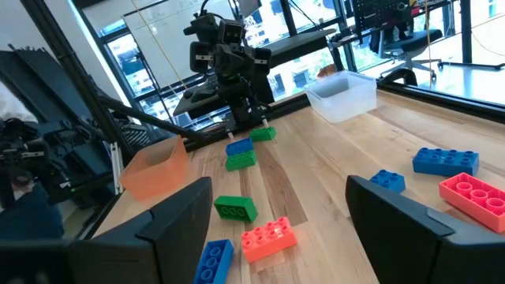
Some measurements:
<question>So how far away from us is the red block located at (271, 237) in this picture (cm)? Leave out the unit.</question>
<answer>31.1</answer>
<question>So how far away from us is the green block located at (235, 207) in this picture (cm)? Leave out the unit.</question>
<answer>38.2</answer>
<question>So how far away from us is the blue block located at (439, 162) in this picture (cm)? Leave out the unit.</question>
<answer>32.4</answer>
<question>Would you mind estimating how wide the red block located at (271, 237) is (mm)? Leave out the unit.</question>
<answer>34</answer>
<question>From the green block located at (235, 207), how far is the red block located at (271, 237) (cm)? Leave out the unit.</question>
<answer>8.8</answer>
